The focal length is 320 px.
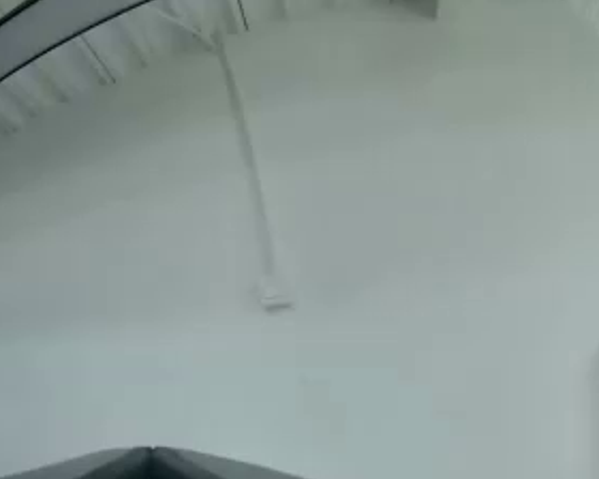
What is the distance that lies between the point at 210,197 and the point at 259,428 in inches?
28.96

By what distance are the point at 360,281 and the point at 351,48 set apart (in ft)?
3.234

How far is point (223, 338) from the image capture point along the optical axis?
34.59 inches

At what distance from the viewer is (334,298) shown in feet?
3.066

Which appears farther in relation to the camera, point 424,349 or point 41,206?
point 41,206

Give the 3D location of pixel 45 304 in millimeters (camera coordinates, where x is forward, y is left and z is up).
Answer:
(895, 899, -230)

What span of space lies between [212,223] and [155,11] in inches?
39.81

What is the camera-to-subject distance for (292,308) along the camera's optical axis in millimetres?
918

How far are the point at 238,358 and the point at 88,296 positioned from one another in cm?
56.8

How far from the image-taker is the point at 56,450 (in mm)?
693

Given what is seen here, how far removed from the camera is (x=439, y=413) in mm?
821

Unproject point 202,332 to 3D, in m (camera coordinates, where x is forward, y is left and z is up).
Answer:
(0.883, 0.269, -0.271)

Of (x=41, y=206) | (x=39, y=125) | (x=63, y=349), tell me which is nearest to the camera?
(x=63, y=349)

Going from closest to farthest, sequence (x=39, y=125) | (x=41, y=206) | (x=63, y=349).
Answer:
(x=63, y=349)
(x=41, y=206)
(x=39, y=125)

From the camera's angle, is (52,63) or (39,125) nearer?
(52,63)

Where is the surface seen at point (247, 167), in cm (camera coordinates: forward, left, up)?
(111.0, 16.9, 24.8)

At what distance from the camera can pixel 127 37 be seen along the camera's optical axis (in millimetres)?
1223

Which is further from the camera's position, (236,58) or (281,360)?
(236,58)

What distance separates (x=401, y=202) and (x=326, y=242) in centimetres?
26.9

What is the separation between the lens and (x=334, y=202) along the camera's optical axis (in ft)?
3.456

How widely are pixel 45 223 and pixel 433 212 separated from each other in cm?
141.8

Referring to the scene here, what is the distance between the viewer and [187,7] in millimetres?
1221

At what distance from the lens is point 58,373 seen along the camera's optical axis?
799 millimetres
